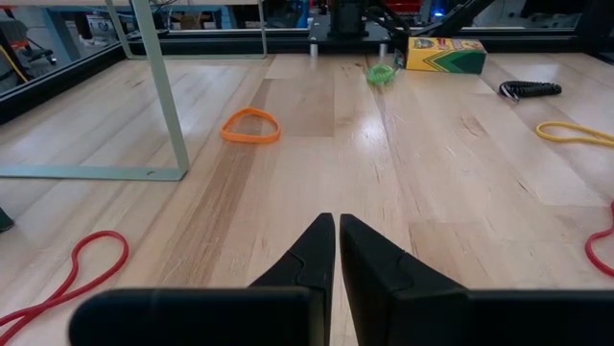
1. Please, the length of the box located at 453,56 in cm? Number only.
12.3
